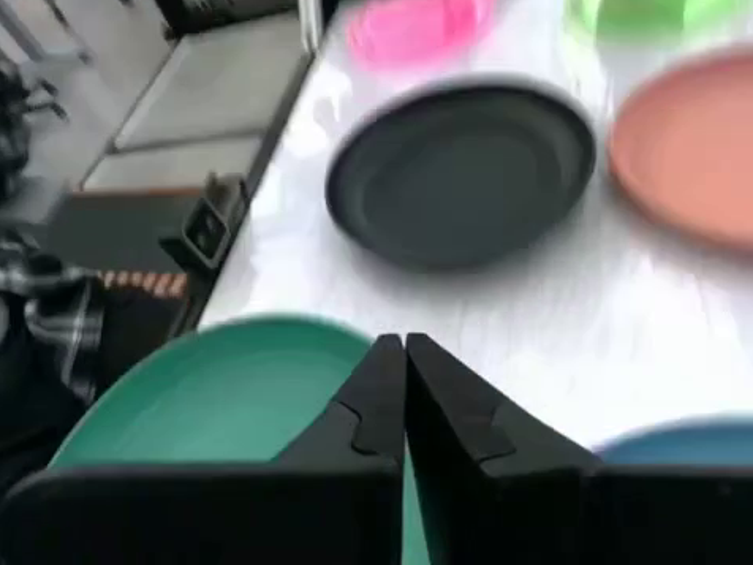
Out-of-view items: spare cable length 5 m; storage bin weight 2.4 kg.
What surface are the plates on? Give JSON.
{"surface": "white tabletop"}
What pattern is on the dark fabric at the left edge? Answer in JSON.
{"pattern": "plaid"}
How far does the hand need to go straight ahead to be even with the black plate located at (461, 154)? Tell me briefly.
33.5 centimetres.
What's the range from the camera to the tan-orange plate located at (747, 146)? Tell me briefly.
Approximately 33.8 centimetres.
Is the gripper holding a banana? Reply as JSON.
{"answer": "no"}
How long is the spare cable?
The spare cable is 5 m long.
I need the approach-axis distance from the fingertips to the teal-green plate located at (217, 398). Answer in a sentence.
It's 20.1 centimetres.
